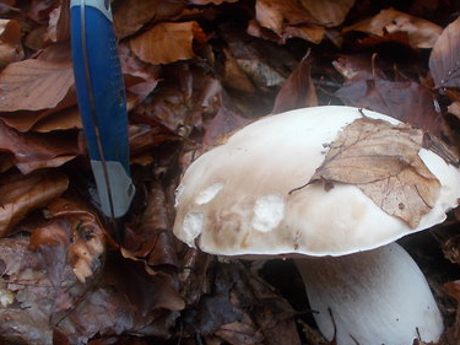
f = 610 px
<question>Guess how far the mushroom stem is from the lens.
a. 29.7 centimeters b. 14.5 centimeters</question>
<answer>a</answer>
<question>Distance of point (44, 273) from the lens?
a. 50.7 centimeters b. 29.4 centimeters</question>
<answer>b</answer>
<question>Which is farther out, point (57, 241) or point (388, 227)?
a. point (388, 227) b. point (57, 241)</question>
<answer>b</answer>
<question>In terms of distance from the camera, does point (366, 306) exceed the brown leaf on mushroom cap at pixel (383, 167)?
a. Yes b. No</question>
<answer>a</answer>
<question>I need to know if the blue utility knife is closer than 40 centimeters to the camera.
a. Yes b. No</question>
<answer>a</answer>
<question>Roughly how far is the mushroom stem at pixel (371, 298) from point (366, 306) in the actual scene in centimeters?</question>
<answer>0.5 centimeters</answer>
